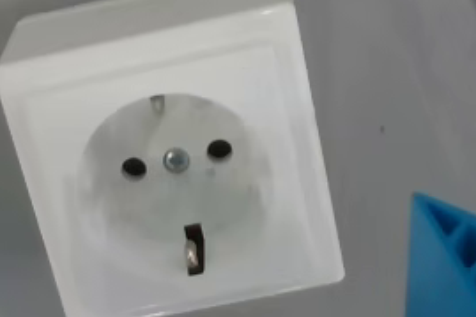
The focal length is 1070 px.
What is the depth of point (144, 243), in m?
0.232
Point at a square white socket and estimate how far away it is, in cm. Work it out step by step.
Location: (181, 68)
Edges: (25, 178), (313, 120)
Size in the image = sqrt((313 - 25)^2 + (178 - 120)^2) = 294 px
Real size: about 6.0 cm
Distance from the camera = focal length * real size / size in the image = 1070 * 6.0 / 294 = 21.8 cm
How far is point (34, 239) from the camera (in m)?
0.277
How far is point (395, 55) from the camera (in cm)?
25.6
